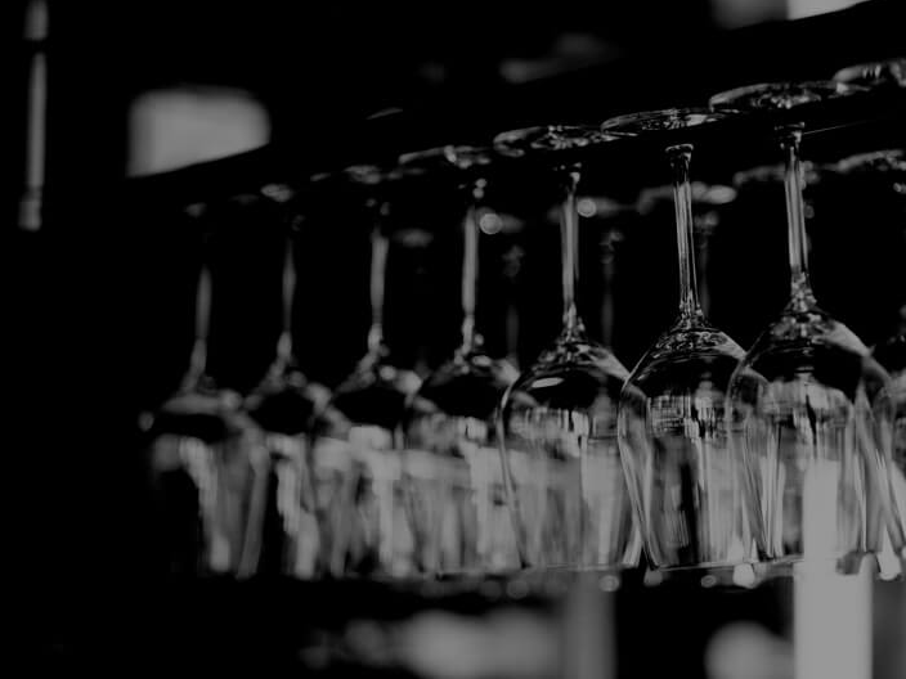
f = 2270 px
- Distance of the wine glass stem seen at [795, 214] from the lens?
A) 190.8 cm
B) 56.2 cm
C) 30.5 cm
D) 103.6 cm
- D) 103.6 cm
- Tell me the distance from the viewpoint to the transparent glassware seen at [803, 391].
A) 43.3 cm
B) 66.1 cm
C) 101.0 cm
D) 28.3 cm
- C) 101.0 cm
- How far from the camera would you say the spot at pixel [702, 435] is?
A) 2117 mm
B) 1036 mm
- B) 1036 mm
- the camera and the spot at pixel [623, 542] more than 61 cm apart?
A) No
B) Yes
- B) Yes
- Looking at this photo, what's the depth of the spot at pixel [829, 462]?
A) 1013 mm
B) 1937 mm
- A) 1013 mm
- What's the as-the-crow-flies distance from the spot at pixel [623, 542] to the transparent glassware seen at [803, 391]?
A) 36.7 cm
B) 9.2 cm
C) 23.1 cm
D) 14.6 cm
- D) 14.6 cm
